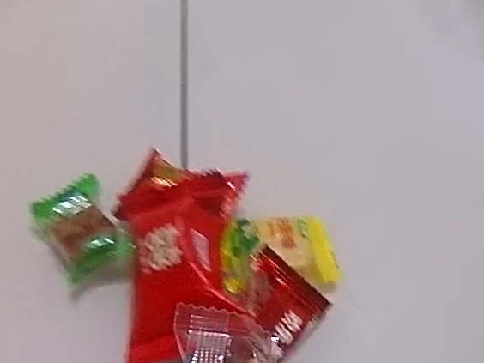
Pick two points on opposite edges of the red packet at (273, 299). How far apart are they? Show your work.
Actual size ≈ 2.7 cm
Edges: (253, 281), (307, 330)
Apparent size = √((307 − 253)² + (330 − 281)²) = 73 px
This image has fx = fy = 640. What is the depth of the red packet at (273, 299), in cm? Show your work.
Distance from the camera = focal length × actual size / apparent size = 640 × 2.7 / 73 = 23.7 cm
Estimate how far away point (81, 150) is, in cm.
28.5
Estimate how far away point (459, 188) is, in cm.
29.0
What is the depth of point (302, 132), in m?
0.302
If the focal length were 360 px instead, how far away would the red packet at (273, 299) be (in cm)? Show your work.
Distance from the camera = focal length × actual size / apparent size = 360 × 2.7 / 73 = 13.3 cm
